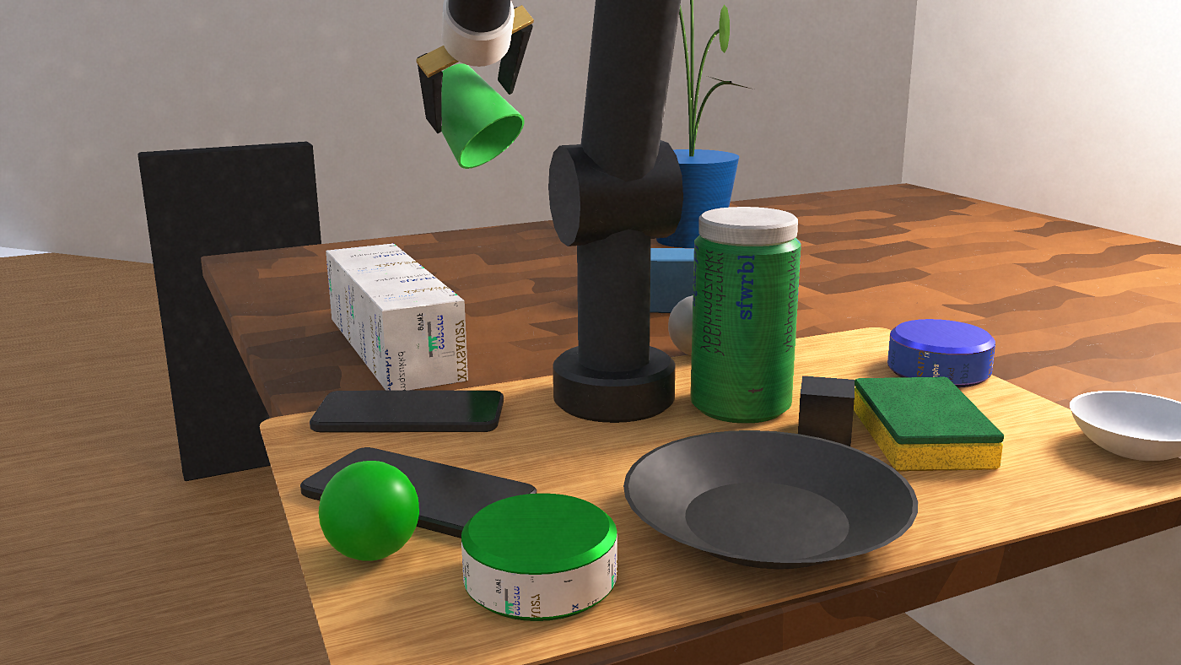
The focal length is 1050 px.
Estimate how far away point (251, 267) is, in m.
1.259
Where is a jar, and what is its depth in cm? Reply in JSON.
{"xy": [744, 313], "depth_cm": 76.1}
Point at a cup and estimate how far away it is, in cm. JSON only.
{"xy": [473, 115], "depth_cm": 114.7}
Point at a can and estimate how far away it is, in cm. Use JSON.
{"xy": [941, 351], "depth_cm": 85.0}
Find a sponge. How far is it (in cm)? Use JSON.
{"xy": [927, 424], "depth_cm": 72.2}
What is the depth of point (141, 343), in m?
3.451
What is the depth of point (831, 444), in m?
0.698
